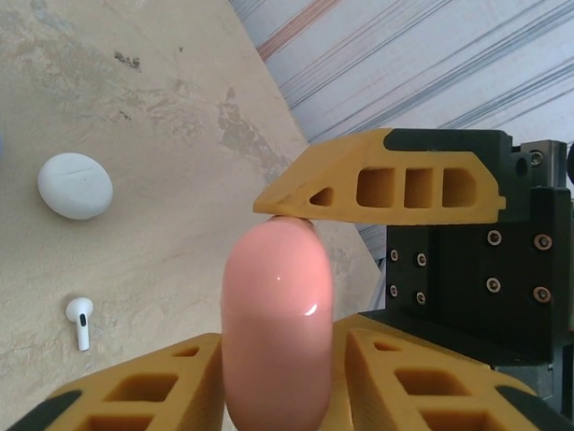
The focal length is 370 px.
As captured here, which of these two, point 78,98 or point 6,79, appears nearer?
point 6,79

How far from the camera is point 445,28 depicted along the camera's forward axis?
0.582 m

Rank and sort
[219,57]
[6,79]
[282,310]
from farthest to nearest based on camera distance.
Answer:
[219,57]
[6,79]
[282,310]

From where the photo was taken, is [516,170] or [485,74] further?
[485,74]

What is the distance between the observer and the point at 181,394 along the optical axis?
0.060 m

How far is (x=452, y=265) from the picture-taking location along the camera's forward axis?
0.140 metres

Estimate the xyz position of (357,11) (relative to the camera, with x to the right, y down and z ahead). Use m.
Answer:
(0.121, -0.350, 0.620)

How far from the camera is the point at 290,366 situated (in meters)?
0.064

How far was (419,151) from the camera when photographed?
97 millimetres

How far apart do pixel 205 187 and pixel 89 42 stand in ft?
0.572

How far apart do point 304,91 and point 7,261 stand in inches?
23.19

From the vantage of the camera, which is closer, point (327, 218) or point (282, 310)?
point (282, 310)

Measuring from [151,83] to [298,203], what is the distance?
35.4 cm

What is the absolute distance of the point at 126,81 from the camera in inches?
13.98

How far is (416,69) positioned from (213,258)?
19.18 inches

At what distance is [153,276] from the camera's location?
0.294 meters

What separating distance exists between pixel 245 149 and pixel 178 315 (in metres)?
0.252

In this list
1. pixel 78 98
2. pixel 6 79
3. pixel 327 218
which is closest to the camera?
pixel 327 218

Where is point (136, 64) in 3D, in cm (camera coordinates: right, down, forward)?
(-15.8, -15.9, 37.6)

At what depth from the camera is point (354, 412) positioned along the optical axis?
0.079 metres

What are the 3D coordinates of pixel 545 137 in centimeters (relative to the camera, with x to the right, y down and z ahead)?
(41.2, -12.4, 58.2)

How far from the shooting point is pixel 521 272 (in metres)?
0.117

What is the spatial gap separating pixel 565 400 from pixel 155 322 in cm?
25.1
